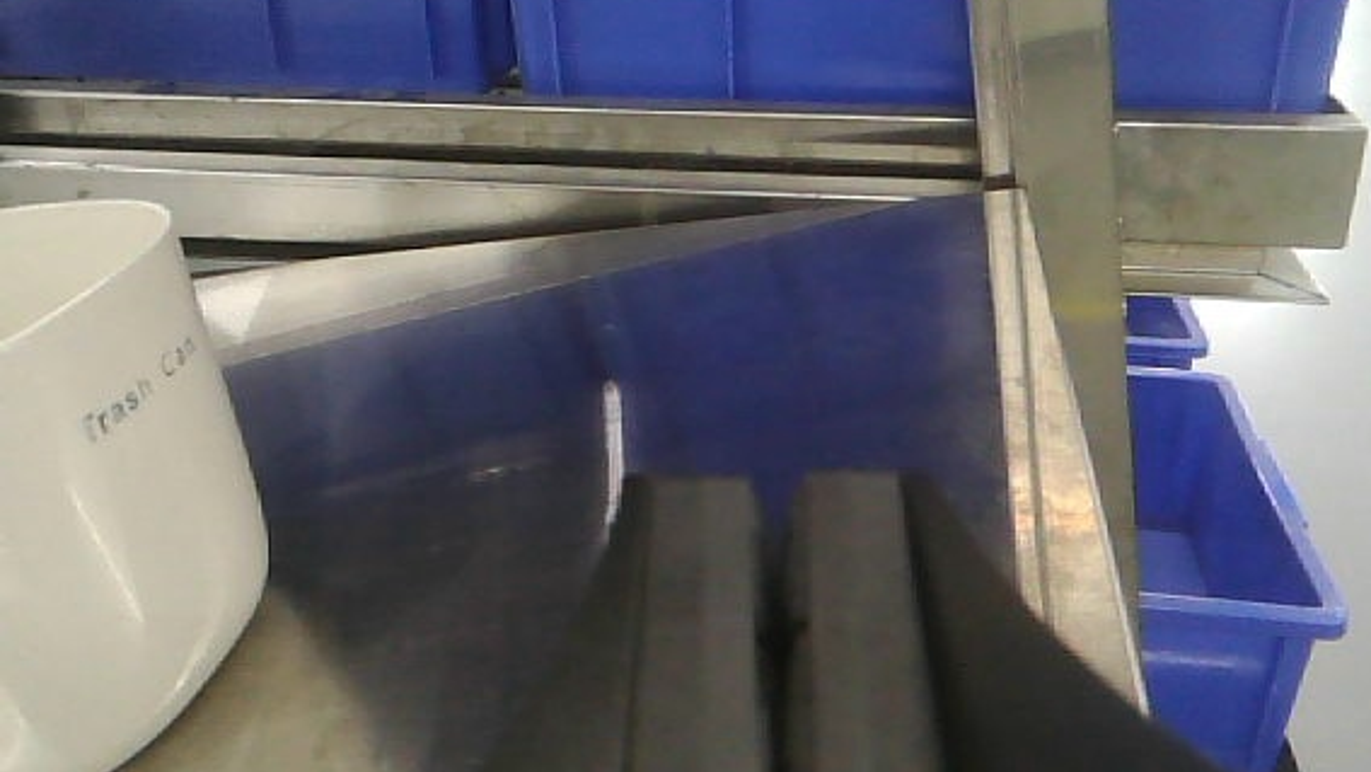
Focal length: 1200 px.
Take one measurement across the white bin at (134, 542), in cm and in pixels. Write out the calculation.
True size ≈ 14.4 cm
Opposite edges: (134, 202), (134, 753)
Size in the image = 753 - 202 = 551 px
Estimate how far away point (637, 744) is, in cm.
7.9
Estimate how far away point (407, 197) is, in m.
0.626
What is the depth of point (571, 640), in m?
0.091
